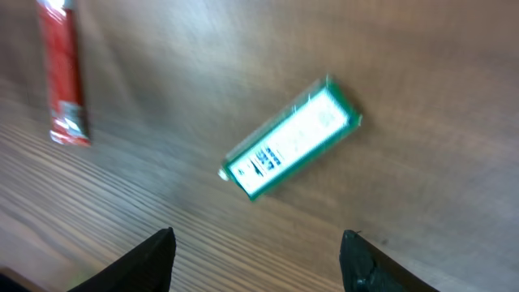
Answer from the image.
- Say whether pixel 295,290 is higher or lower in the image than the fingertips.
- Lower
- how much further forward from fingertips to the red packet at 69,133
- 16 cm
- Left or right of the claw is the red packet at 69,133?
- Left
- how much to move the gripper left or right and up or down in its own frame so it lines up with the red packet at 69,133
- Left by 18 cm, down by 2 cm
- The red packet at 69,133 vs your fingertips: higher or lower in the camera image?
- Higher
